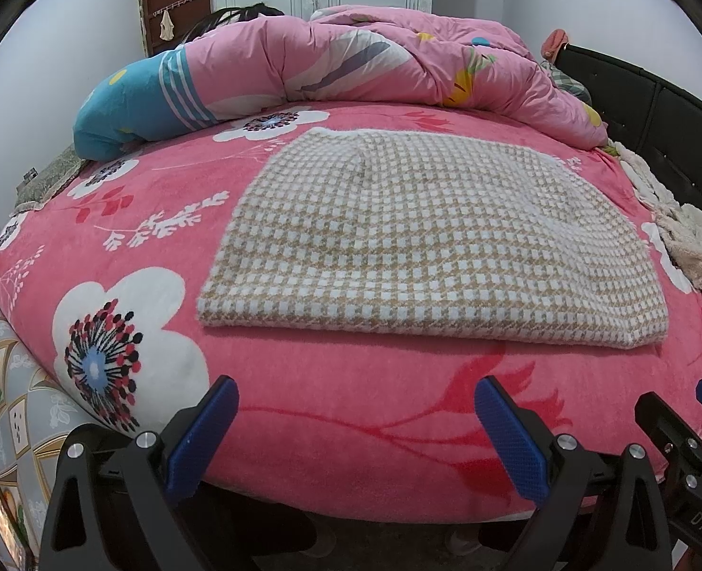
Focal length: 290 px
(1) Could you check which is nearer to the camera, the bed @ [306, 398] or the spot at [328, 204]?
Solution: the bed @ [306, 398]
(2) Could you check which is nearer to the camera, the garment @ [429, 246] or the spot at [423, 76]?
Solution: the garment @ [429, 246]
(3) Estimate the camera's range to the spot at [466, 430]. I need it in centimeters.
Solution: ~16.2 cm
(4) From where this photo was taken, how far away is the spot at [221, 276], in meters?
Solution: ~0.210 m
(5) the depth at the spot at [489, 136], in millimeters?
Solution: ~512 mm
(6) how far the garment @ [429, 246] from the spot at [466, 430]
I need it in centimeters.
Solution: ~13.8 cm
